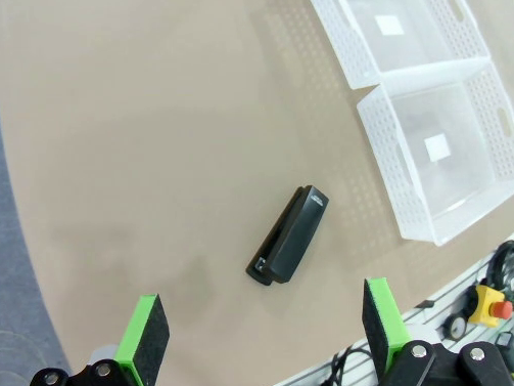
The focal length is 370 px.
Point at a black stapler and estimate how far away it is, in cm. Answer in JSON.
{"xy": [274, 263], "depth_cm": 36.4}
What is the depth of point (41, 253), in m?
0.35
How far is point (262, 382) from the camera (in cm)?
39.2
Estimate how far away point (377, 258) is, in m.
0.45
